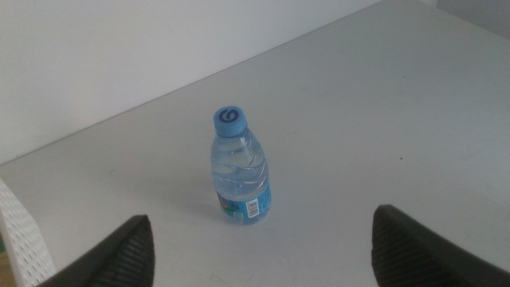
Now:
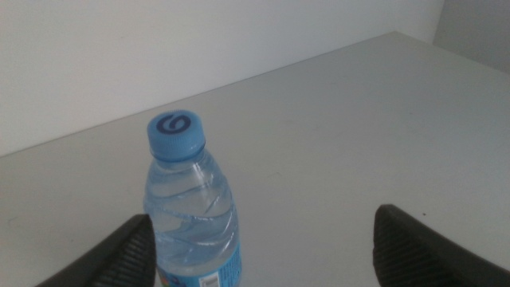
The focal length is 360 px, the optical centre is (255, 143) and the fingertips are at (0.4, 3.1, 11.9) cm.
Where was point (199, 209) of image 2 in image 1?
[245, 163]
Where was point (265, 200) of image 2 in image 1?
[287, 151]
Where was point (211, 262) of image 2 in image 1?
[253, 193]
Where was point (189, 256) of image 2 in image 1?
[239, 189]
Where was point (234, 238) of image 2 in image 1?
[266, 179]
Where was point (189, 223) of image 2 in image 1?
[238, 170]
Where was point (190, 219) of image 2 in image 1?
[238, 168]
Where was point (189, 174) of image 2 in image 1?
[238, 142]
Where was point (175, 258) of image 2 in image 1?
[230, 191]
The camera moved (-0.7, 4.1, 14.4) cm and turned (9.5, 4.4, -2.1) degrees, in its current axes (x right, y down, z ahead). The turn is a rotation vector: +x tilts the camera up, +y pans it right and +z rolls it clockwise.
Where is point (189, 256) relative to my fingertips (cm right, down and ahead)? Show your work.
In image 1: (239, 189)
Lens distortion: small
Corrected for the turn = (239, 189) rotated by (-9.5, -4.4, 2.1) degrees = (207, 251)
Disparity in x = 207 - 189 = 18 px
Pixels from centre = 207 - 255 = -48 px
Depth = (focal length * move right - pixels from centre * move ahead) / disparity = (360 * (-0.7) - (-48) * 14.4) / 18 = (-252 - (-691.2)) / 18 = 439.2 / 18 = 24.4 cm
Right of the camera = (x - centre x) * depth / focal length = (189 - 255) * 24.4 / 360 = -4.5 cm
Down from the camera = (y - centre y) * depth / focal length = (256 - 143) * 24.4 / 360 = 7.7 cm
Offset = (right, down, depth) - fingertips = (-4.5, 7.7, 24.4) - (0.4, 3.1, 11.9) = (-4.9, 4.6, 12.5) cm
Would closing now pinch that exact spot? no
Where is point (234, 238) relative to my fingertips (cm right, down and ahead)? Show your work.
In image 1: (266, 179)
Lens distortion: small
Corrected for the turn = (266, 179) rotated by (-9.5, -4.4, 2.1) degrees = (236, 241)
Disparity in y = 241 - 238 = 3 px, too small to triangulate
Depth ~ 27.0 cm
Right of the camera = (x - centre x) * depth / focal length = (234 - 255) * 27.0 / 360 = -1.6 cm
Down from the camera = (y - centre y) * depth / focal length = (238 - 143) * 27.0 / 360 = 7.1 cm
Offset = (right, down, depth) - fingertips = (-1.6, 7.1, 27.0) - (0.4, 3.1, 11.9) = (-2.0, 4.0, 15.1) cm
Would closing now pinch that exact spot? no
